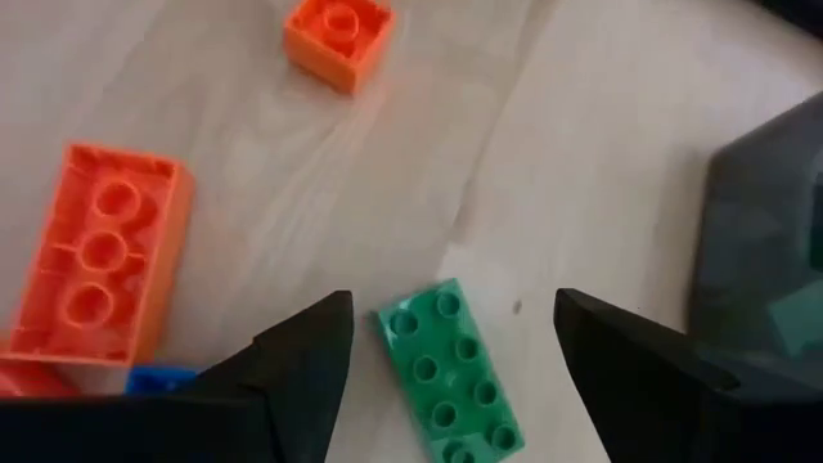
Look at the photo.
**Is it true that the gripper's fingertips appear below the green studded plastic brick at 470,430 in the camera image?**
No.

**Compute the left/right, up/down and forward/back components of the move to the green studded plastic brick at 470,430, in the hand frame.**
I'd say 8 mm to the right, 56 mm down and 13 mm forward.

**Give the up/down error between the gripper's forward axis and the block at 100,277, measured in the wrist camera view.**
Should be 4 mm up.

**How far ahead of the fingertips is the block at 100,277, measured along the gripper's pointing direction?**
About 9 mm along the axis.

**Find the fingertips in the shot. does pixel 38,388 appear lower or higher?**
In the shot, pixel 38,388 appears lower than the fingertips.

